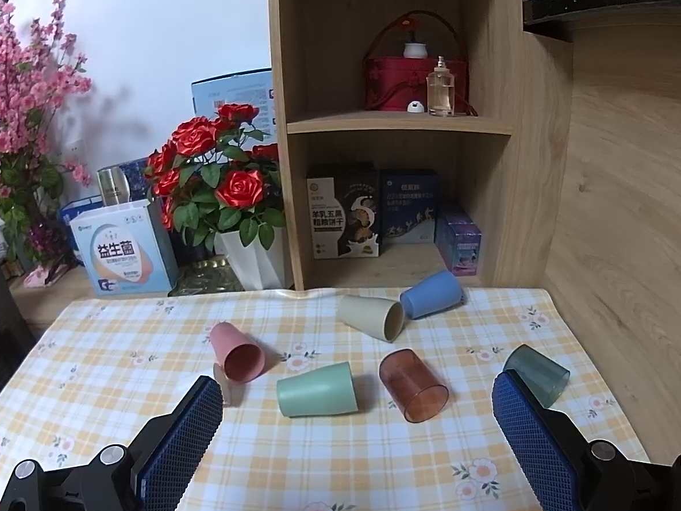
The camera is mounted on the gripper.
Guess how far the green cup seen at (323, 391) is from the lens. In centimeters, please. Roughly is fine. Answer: Maybe 46cm.
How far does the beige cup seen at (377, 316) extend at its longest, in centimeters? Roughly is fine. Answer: Somewhere around 12cm.
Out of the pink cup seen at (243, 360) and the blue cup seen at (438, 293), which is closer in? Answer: I'd say the pink cup.
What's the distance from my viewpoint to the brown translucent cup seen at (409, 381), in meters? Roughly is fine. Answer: About 0.46m from the camera.
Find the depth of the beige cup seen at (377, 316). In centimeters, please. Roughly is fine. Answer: I'd estimate 59cm.
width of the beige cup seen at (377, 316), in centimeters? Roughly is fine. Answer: 6cm wide.
